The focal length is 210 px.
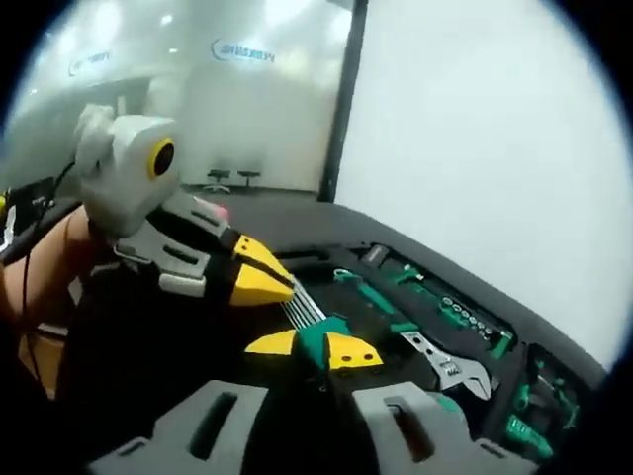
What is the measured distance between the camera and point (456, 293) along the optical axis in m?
0.220

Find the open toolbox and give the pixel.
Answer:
[514, 382]

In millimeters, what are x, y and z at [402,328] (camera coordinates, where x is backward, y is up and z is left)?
(-151, -77, -72)

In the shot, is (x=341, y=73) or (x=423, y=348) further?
(x=341, y=73)

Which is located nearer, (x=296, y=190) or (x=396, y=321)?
(x=396, y=321)

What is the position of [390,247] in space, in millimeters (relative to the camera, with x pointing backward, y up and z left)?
(-323, -19, -122)

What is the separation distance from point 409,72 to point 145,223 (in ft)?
2.493

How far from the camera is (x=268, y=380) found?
0.201 feet

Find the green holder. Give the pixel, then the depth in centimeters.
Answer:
(315, 340), 12.6 centimeters

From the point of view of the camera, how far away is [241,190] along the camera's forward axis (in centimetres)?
71.2

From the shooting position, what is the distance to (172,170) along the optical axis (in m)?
0.118

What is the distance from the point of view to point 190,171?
594mm

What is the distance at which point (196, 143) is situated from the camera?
1.848 feet

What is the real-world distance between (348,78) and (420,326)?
906 millimetres

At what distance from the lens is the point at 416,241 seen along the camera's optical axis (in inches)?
20.35

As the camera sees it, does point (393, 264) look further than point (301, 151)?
No

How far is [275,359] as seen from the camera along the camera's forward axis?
0.075m

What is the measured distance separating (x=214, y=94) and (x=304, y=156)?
1.384 ft

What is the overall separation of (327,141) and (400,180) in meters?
0.371

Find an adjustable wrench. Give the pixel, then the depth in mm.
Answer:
[446,363], 113 mm
